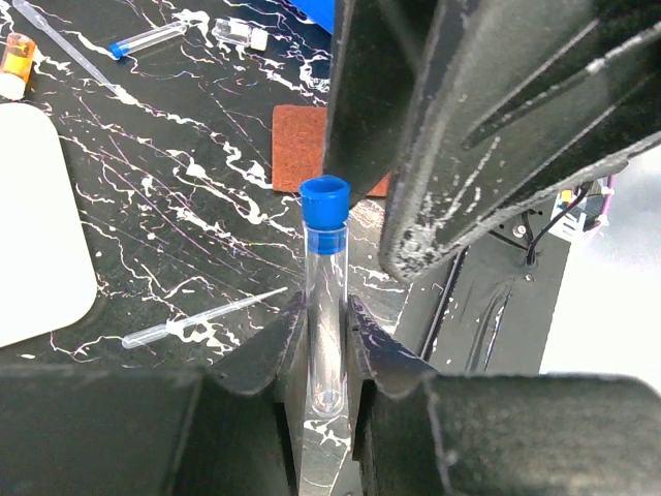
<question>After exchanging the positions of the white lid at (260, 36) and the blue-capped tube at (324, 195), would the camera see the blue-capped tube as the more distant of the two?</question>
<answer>yes</answer>
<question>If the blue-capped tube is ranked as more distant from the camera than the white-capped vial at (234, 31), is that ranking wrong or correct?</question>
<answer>wrong</answer>
